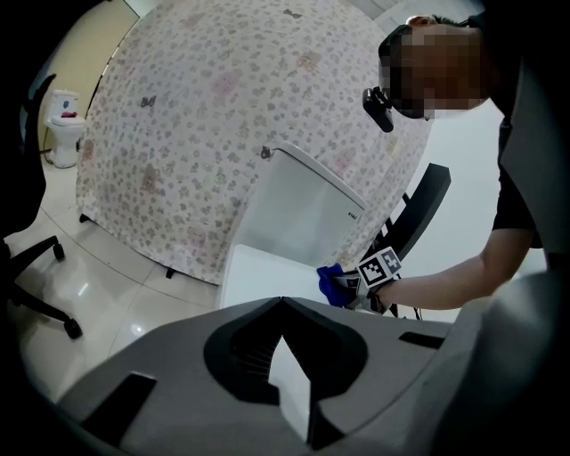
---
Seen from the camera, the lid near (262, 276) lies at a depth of 0.30m.
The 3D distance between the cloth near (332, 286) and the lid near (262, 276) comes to 0.22m.
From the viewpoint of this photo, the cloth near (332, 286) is 0.38m away.
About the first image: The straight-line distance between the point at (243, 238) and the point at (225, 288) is 0.16m.
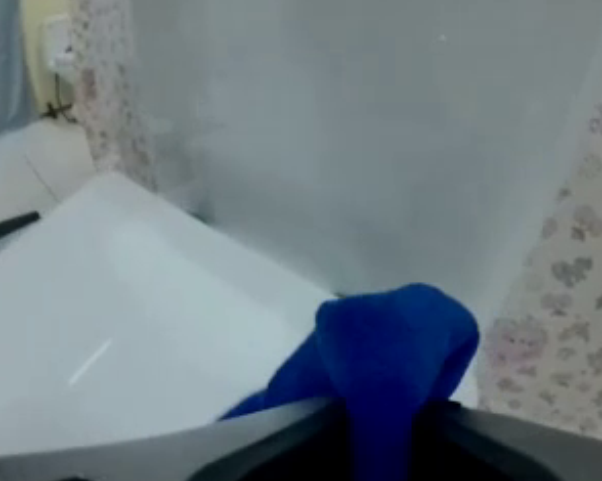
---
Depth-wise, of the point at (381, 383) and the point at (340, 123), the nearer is the point at (381, 383).
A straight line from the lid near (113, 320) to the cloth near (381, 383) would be 0.17m long.
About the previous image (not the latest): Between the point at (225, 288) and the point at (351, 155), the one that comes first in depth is the point at (225, 288).
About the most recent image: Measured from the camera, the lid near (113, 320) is 0.18m away.
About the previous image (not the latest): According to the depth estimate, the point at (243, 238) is 0.37m from the camera.
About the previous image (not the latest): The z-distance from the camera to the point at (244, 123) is 0.40m.
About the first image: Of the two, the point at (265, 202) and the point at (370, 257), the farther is the point at (265, 202).
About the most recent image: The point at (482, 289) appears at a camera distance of 0.16m.
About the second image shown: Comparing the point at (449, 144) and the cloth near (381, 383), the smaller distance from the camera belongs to the cloth near (381, 383).
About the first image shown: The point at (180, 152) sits 0.39m from the camera.
